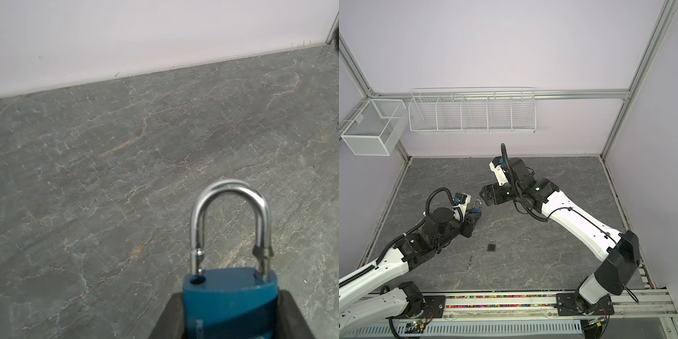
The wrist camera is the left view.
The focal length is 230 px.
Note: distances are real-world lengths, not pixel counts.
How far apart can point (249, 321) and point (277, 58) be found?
2.124 feet

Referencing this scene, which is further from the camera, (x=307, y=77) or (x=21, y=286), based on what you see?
(x=307, y=77)

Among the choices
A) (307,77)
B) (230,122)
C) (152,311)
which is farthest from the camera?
(307,77)

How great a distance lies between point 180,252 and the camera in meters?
0.297

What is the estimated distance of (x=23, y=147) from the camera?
0.428 metres

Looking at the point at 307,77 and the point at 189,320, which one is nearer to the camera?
the point at 189,320

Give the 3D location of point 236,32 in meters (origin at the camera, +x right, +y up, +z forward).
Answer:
(0.172, 0.324, 0.561)

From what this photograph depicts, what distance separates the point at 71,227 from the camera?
33.5cm

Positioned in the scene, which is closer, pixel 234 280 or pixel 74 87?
pixel 234 280

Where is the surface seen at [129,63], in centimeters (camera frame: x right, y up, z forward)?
(-8.0, 21.8, 54.2)

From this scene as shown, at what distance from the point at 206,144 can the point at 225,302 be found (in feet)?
1.118

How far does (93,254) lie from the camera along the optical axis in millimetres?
310

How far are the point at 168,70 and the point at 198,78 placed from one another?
0.240 feet

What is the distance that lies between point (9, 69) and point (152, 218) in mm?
390

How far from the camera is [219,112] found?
1.479 feet

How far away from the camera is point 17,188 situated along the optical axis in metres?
0.381

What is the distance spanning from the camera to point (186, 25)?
0.524 meters

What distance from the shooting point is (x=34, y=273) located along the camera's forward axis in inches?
12.04

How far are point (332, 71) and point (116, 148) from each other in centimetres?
56.6

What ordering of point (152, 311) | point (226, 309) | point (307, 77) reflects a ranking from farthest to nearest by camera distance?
point (307, 77) > point (152, 311) > point (226, 309)

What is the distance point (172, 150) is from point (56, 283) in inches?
9.04

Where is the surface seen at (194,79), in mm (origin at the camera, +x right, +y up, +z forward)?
(61, 192, 521)

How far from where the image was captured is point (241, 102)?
0.468 m
